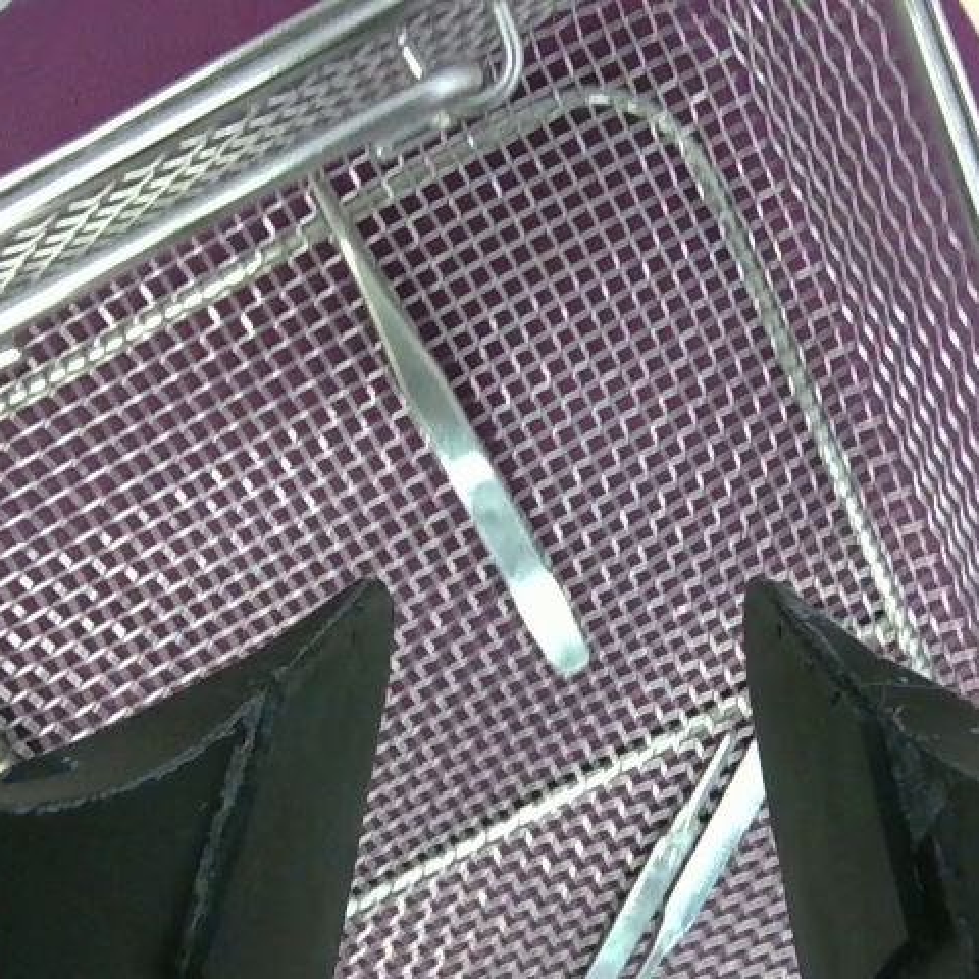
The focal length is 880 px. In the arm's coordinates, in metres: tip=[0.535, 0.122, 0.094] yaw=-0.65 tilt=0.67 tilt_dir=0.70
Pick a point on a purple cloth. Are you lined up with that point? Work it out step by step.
Purple cloth: at (49, 70)
Spot straight below the gripper: (522, 519)
Offset right in the picture ≈ -0.096 m
Offset up in the picture ≈ 0.097 m
Picture right, in the arm's axes = (cos(yaw), sin(yaw)) = (cos(-0.65), sin(-0.65)) = (0.796, -0.605)
Picture up, in the arm's axes = (-sin(yaw), cos(yaw)) = (0.605, 0.796)
Move = offset right × picture right + offset up × picture up = -0.096 × (0.796, -0.605) + 0.097 × (0.605, 0.796) = (-0.018, 0.135) m
Goal = tip + move = (0.535, 0.122) + (-0.018, 0.135) = (0.517, 0.257) m
Distance to move = √((-0.018)² + 0.135²) = 0.136 m
Lined up (within 0.02 m)? 0.136 ≥ 0.02, so no
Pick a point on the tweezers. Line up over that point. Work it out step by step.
Tweezers: at (710, 847)
Spot straight below the gripper: (522, 519)
Offset right in the picture ≈ 0.049 m
Offset up in the picture ≈ -0.093 m
Picture right, in the arm's axes = (cos(yaw), sin(yaw)) = (cos(-0.65), sin(-0.65)) = (0.796, -0.605)
Picture up, in the arm's axes = (-sin(yaw), cos(yaw)) = (0.605, 0.796)
Move = offset right × picture right + offset up × picture up = 0.049 × (0.796, -0.605) + (-0.093) × (0.605, 0.796) = (-0.017, -0.104) m
Goal = tip + move = (0.535, 0.122) + (-0.017, -0.104) = (0.518, 0.018) m
Distance to move = √((-0.017)² + (-0.104)²) = 0.105 m
Lined up already (within 0.02 m)? 0.105 ≥ 0.02, so no
